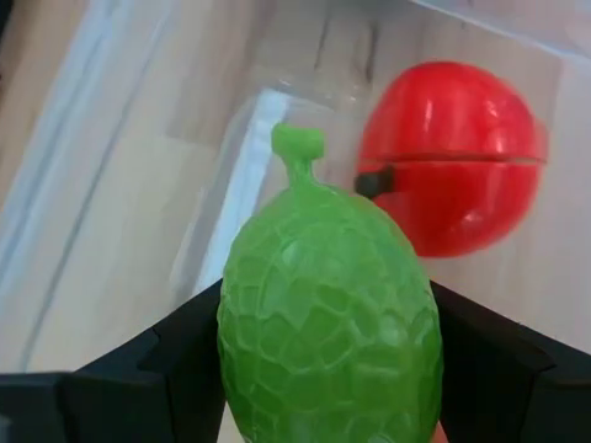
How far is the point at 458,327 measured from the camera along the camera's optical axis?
78 millimetres

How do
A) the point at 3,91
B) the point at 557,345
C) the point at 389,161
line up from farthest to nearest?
1. the point at 3,91
2. the point at 389,161
3. the point at 557,345

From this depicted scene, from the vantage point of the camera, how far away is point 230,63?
161 millimetres

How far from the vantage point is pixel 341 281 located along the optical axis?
2.70 inches

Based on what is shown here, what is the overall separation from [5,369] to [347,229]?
14.6 centimetres

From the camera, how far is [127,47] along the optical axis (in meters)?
0.160

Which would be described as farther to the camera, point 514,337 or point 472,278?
point 472,278

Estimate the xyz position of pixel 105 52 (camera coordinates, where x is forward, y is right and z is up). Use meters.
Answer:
(0.159, -0.077, 0.069)

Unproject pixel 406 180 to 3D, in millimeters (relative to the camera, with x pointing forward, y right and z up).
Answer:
(115, 32, 12)

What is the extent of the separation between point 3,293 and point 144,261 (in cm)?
5.4

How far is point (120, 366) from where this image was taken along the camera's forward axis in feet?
0.199

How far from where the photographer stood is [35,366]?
0.143 m

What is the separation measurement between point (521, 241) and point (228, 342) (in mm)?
135

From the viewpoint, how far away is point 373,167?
0.124 meters

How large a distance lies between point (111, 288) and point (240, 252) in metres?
0.091

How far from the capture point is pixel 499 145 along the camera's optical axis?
0.109m

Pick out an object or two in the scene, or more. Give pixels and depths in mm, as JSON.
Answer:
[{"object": "red round fruit", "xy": [452, 155], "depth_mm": 109}, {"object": "short stem", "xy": [299, 149], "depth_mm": 99}]

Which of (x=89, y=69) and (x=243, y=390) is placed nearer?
(x=243, y=390)
